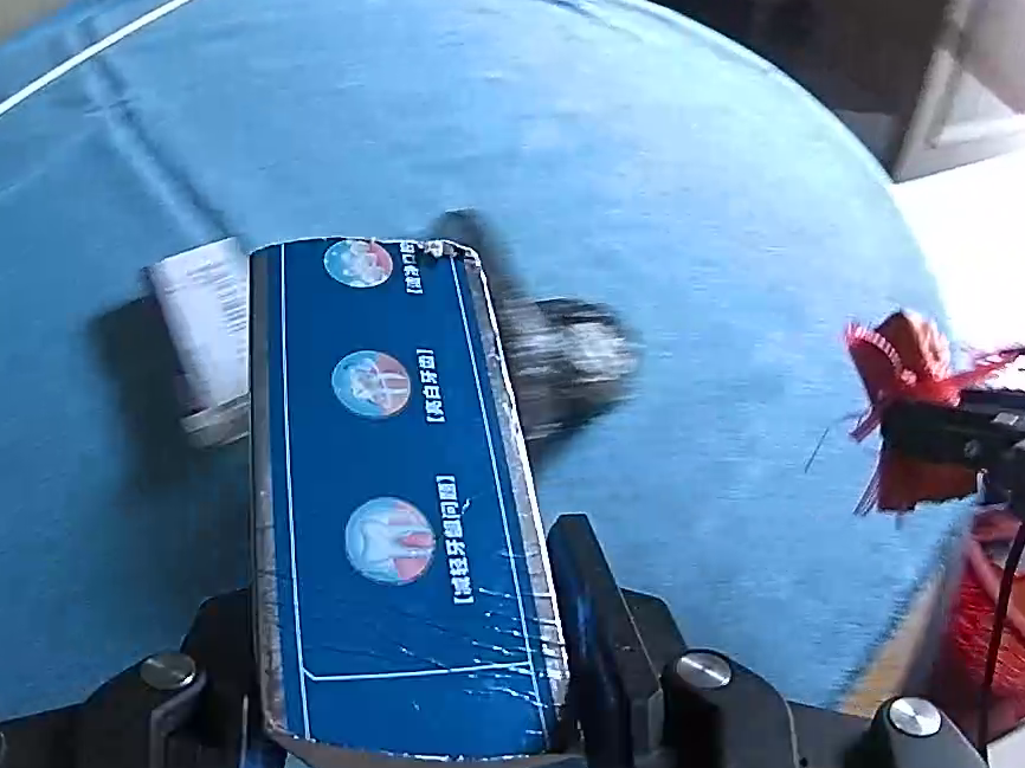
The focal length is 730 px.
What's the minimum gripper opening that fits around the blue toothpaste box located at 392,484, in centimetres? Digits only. 3.7
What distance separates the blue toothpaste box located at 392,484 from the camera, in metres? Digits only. 0.094
